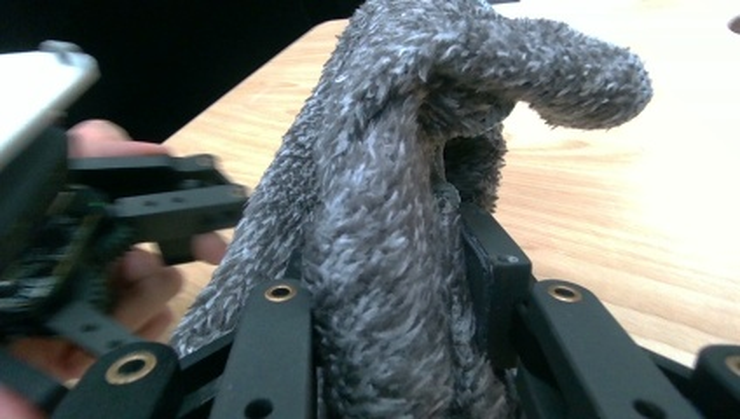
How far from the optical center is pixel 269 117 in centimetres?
45.6

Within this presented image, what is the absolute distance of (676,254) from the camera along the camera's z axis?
18.8cm

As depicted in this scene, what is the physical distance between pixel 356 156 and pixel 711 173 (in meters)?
0.242

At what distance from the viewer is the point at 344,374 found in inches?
2.76

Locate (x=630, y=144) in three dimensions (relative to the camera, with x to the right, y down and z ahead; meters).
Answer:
(0.173, -0.044, 0.248)

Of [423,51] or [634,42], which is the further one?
[634,42]

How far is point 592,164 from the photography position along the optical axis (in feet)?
0.805

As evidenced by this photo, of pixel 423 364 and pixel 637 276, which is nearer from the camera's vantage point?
pixel 423 364

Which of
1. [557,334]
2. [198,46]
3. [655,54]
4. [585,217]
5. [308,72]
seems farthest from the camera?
[198,46]

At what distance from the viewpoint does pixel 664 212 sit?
0.206 m

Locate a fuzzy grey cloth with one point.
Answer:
(411, 201)

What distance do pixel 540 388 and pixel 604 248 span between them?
16.9 centimetres

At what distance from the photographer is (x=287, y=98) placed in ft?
1.577

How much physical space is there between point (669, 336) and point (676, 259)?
44 mm

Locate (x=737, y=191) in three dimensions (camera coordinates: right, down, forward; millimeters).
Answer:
(197, -10, 201)

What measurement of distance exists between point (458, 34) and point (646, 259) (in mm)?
183

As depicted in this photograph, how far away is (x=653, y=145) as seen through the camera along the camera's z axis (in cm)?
24.1

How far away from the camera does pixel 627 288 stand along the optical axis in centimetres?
18.4
